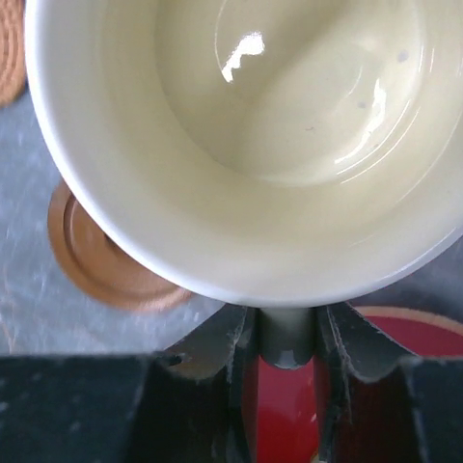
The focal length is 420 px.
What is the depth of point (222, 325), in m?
0.094
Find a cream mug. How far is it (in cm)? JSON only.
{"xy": [285, 135], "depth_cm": 14.0}
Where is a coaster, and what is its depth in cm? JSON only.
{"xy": [106, 274], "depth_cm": 27.5}
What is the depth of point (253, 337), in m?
0.088
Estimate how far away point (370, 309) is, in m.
0.273
